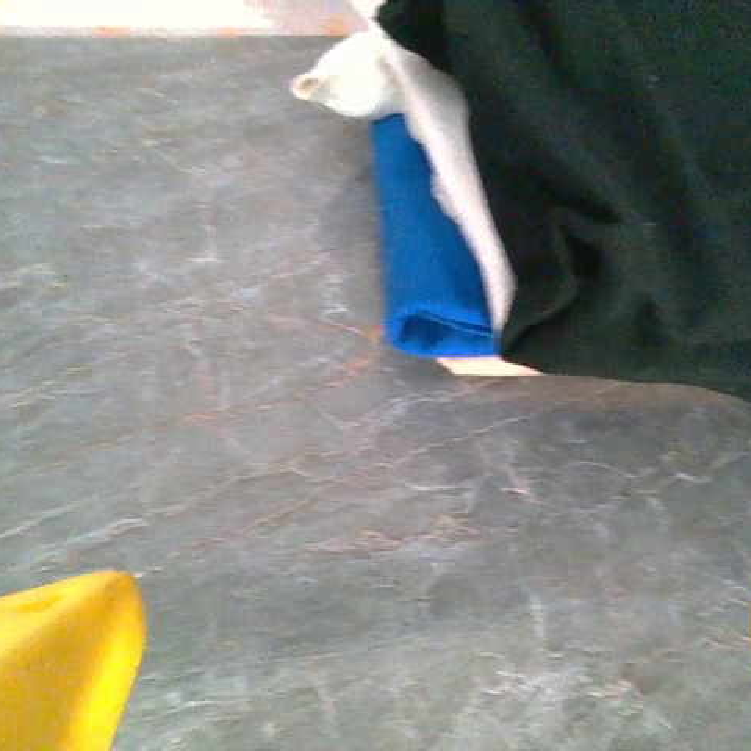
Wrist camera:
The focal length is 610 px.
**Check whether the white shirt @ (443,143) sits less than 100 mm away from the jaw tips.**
no

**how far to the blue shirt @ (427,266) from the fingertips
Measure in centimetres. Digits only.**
12.8

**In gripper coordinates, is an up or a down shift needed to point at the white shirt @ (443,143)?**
up

